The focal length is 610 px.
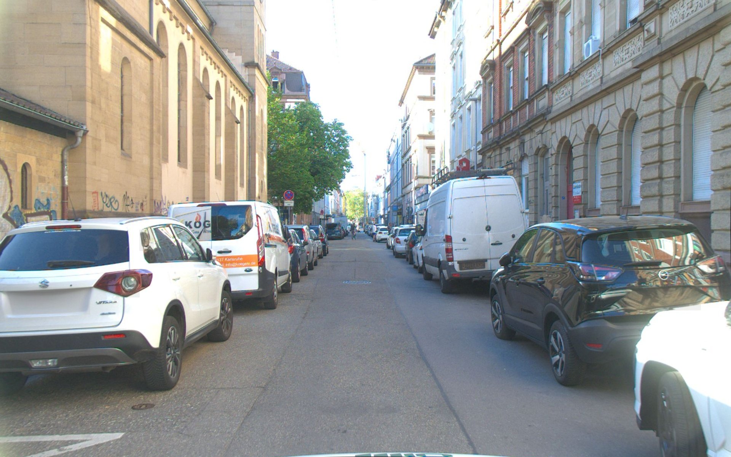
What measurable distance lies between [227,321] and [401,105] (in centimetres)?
7030

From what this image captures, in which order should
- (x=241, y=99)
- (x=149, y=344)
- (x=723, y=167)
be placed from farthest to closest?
(x=241, y=99) → (x=723, y=167) → (x=149, y=344)

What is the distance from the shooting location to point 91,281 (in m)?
5.20

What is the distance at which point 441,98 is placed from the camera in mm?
42528

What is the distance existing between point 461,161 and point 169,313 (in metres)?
26.6

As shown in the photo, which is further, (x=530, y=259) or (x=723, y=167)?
(x=723, y=167)

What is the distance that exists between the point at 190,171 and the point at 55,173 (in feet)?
36.0

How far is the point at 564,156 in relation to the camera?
60.6 feet

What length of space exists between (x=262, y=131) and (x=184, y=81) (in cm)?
1610

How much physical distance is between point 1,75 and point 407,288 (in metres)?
10.3

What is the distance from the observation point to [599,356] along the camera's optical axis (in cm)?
570

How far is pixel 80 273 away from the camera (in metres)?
5.21

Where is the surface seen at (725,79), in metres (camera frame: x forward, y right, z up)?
(9.62, 5.54, 2.17)

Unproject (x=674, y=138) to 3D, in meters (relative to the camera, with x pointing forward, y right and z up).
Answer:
(11.38, 5.60, 1.53)

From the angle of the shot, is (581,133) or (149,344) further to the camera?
(581,133)

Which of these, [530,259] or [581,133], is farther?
[581,133]

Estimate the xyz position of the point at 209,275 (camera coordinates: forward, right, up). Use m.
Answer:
(7.34, -1.93, -0.58)

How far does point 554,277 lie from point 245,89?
3051 cm

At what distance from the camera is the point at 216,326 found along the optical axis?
25.5 feet

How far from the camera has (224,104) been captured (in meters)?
30.1

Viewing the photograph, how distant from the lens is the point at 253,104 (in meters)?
36.7

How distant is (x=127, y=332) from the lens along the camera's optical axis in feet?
16.9

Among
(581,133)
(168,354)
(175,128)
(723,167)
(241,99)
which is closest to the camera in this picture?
(168,354)
